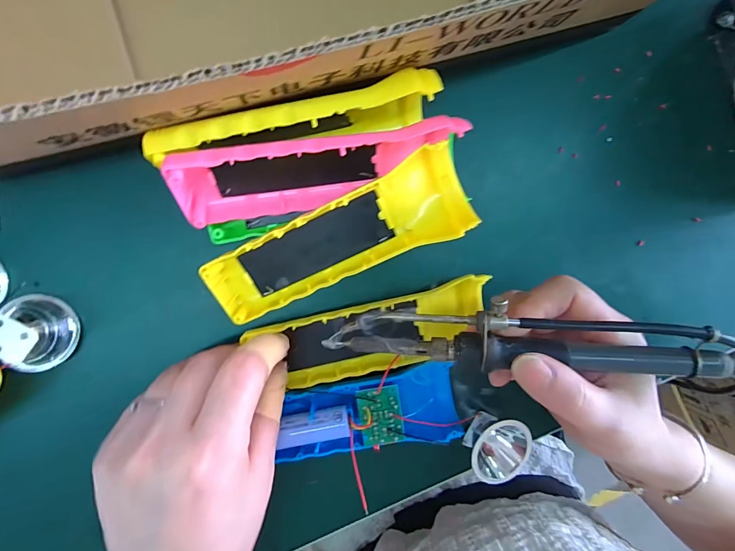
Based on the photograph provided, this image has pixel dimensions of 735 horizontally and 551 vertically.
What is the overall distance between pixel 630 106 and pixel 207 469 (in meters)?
0.331

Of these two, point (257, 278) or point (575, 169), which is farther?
point (575, 169)

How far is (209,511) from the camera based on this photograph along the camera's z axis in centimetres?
14.5

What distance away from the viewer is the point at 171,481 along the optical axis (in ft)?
0.465

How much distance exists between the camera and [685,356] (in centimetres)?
16.9

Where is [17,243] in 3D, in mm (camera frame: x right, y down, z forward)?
(-210, -19, 217)

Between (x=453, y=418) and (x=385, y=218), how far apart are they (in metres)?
0.141

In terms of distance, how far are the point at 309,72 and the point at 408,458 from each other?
0.853ft

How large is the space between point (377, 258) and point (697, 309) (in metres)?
0.252

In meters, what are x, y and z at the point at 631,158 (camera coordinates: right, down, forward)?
(0.183, -0.081, 0.251)

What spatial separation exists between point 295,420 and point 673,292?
28.5 cm

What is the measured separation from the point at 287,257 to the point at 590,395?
17.4 cm

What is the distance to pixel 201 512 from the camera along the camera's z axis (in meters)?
0.143

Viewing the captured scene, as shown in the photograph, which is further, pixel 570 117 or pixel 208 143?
pixel 570 117

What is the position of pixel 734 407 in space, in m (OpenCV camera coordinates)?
(0.659, 0.237, 0.652)

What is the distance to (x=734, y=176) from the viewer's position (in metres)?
0.260

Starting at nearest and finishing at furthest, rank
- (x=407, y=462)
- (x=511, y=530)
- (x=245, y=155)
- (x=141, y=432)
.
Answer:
(x=141, y=432) → (x=245, y=155) → (x=511, y=530) → (x=407, y=462)

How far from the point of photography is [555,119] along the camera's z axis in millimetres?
250

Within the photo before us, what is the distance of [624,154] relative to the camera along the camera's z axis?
0.824 ft

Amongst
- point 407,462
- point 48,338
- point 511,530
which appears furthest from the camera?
point 407,462

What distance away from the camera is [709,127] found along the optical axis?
10.09 inches

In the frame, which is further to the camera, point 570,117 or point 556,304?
point 570,117

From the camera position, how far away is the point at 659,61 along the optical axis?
24.6 centimetres
